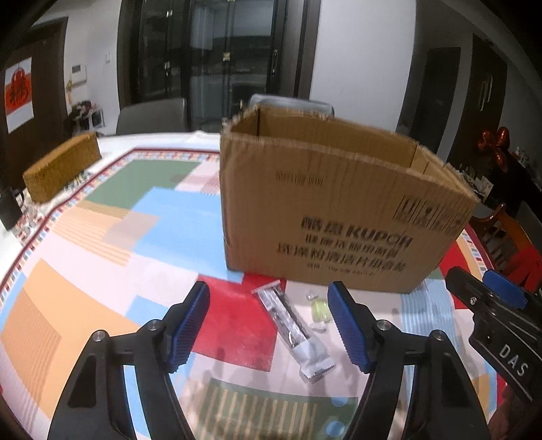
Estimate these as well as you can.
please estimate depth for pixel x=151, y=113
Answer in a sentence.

Looking through the camera, pixel x=151, y=113 is about 65.3 cm away.

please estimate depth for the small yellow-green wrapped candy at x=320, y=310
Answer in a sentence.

Looking through the camera, the small yellow-green wrapped candy at x=320, y=310 is about 19.3 cm away.

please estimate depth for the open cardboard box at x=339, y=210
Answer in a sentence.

Looking through the camera, the open cardboard box at x=339, y=210 is about 14.8 cm away.

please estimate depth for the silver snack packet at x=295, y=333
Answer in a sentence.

Looking through the camera, the silver snack packet at x=295, y=333 is about 16.7 cm away.

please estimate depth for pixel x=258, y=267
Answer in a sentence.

Looking through the camera, pixel x=258, y=267 is about 21.2 cm away.

